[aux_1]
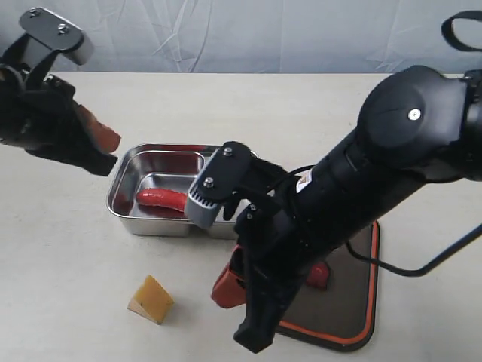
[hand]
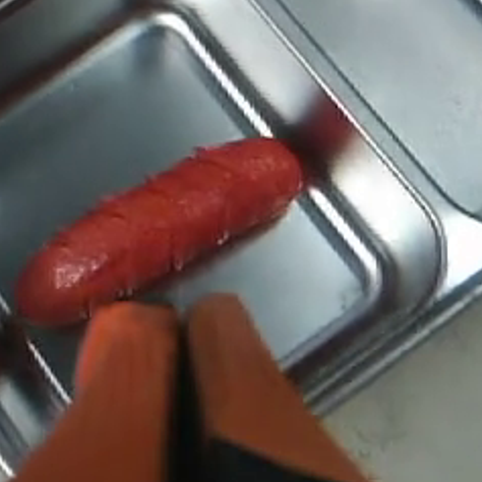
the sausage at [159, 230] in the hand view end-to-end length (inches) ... 4
